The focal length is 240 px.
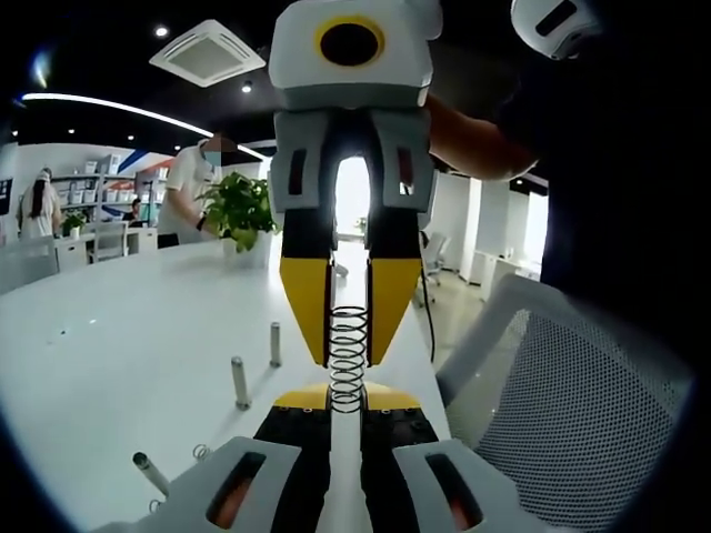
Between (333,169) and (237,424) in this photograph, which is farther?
(237,424)

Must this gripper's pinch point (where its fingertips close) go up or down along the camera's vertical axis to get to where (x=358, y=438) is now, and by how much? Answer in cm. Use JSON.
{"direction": "down", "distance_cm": 9.0}

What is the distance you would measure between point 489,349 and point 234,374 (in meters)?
0.28

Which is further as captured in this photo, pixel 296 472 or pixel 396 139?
pixel 396 139

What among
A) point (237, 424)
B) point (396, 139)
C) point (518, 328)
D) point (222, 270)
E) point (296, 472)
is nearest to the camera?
point (296, 472)

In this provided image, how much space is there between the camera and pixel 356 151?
120mm

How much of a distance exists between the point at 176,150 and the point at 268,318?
5693mm

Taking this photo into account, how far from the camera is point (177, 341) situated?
271 millimetres

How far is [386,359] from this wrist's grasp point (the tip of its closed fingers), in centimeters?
22.0

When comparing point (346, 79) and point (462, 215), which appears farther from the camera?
point (462, 215)

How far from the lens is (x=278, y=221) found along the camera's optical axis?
10.5cm

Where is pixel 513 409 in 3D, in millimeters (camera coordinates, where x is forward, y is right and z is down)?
(165, 167, 135)

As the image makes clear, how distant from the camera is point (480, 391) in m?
0.22

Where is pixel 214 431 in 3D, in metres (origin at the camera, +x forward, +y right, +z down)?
(0.151, -0.121, 0.140)

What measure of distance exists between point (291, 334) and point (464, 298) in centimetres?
368.4

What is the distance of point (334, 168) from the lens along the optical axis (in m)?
0.11

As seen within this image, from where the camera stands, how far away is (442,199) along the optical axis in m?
4.71

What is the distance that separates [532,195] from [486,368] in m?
5.68

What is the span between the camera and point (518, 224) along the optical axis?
4.05 metres

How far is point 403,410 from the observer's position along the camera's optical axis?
3.00 inches

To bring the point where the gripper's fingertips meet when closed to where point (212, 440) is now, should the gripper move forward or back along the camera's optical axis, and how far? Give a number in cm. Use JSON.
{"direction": "forward", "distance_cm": 2.5}

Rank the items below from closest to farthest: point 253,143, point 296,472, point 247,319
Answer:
1. point 296,472
2. point 247,319
3. point 253,143

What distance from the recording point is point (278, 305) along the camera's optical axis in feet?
1.53

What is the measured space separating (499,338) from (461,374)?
6.9 centimetres

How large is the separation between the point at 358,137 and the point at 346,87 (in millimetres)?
32

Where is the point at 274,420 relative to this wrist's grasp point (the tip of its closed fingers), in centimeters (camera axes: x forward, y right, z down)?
(-4.7, -3.0, -0.8)

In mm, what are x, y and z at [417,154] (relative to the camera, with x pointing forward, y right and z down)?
(101, 33, -59)
